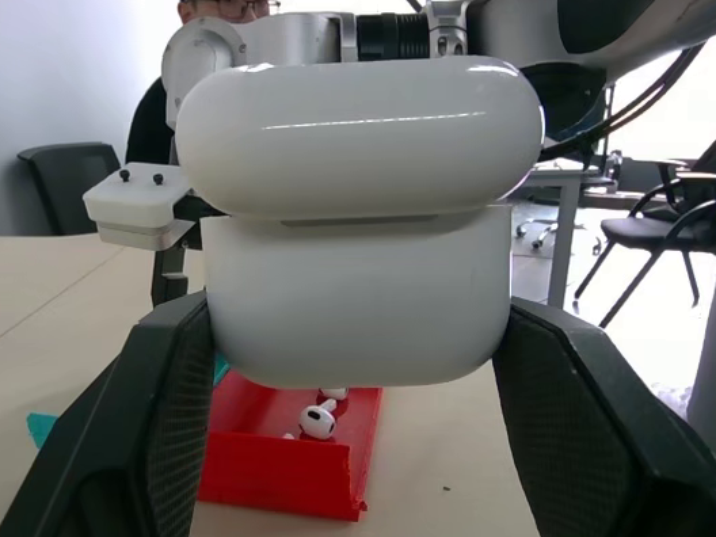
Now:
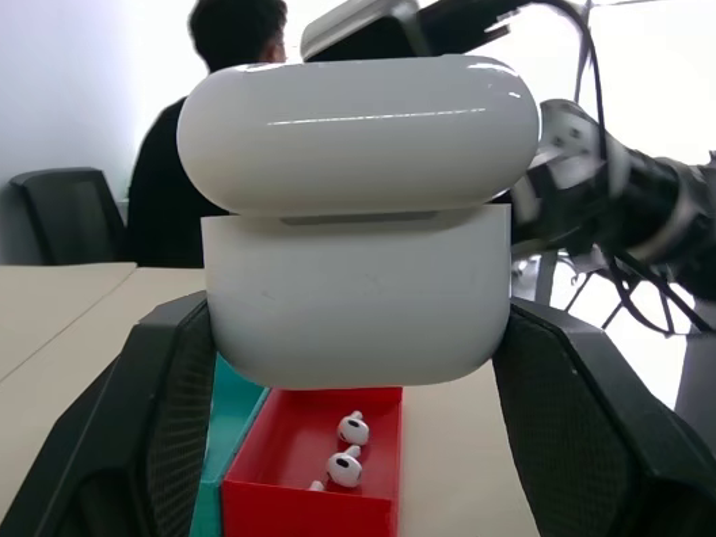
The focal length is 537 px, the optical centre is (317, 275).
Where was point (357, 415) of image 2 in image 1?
hidden
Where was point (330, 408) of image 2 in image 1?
hidden
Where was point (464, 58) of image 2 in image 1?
on the gripper
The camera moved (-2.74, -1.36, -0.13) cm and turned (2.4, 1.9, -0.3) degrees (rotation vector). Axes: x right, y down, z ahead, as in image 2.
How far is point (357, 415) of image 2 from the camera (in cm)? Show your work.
Same point in image 1: hidden, so can't triangulate
Depth by eye ≈ 35.5 cm
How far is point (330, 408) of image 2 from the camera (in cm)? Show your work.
Same point in image 1: hidden, so can't triangulate
Depth by eye ≈ 38.8 cm
